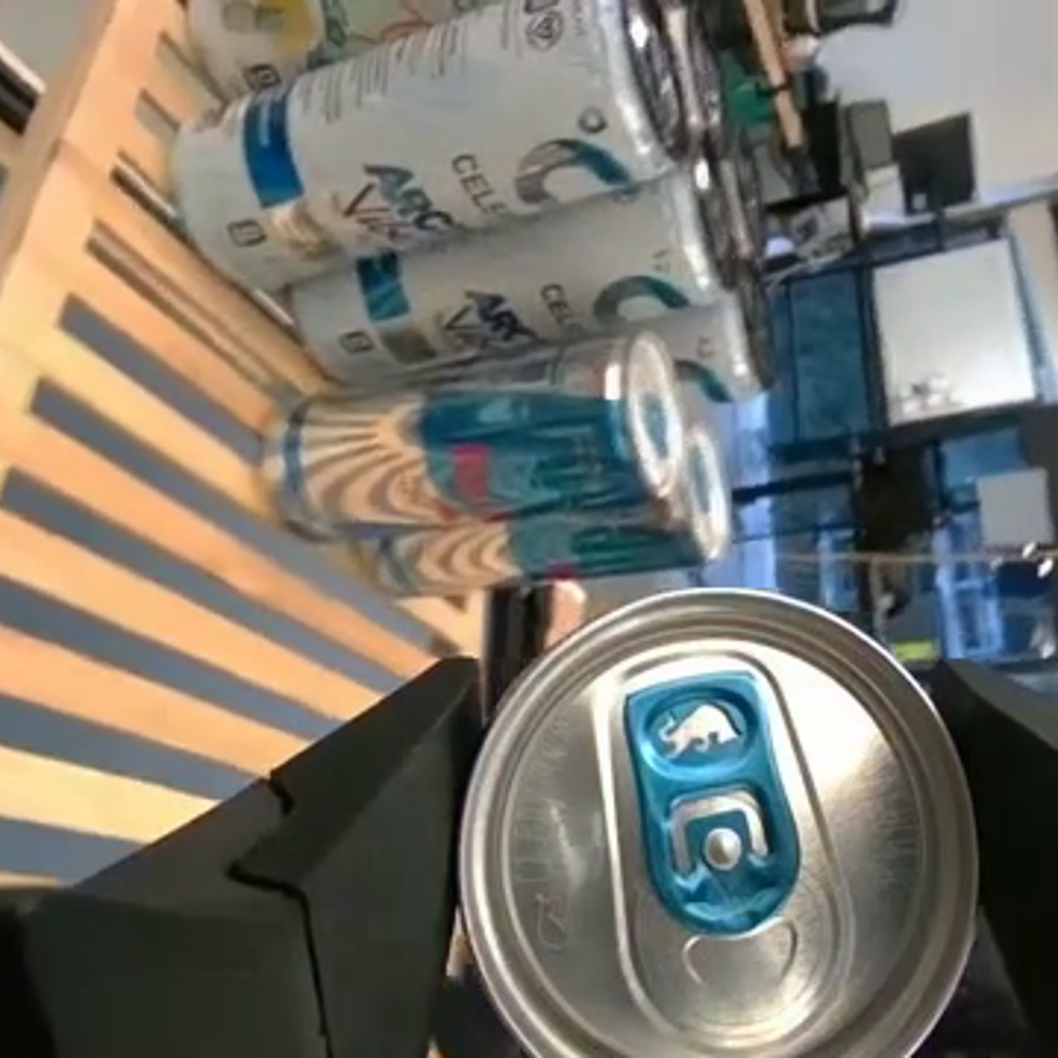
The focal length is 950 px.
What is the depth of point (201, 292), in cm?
29.7
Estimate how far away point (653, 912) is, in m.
0.092
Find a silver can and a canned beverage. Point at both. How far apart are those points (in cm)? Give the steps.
Silver can: at (501, 292), depth ≈ 30.9 cm
Canned beverage: at (721, 877), depth ≈ 9.2 cm
Gap in the image plane ≈ 12.3 cm
Depth gap = 30.9 - 9.2 = 21.7 cm
Distance = √(gap in the image plane² + depth gap²) = √(12.3² + 21.7²) = 24.9 cm
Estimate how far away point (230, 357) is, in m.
0.308
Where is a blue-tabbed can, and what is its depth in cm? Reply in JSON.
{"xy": [545, 436], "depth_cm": 27.6}
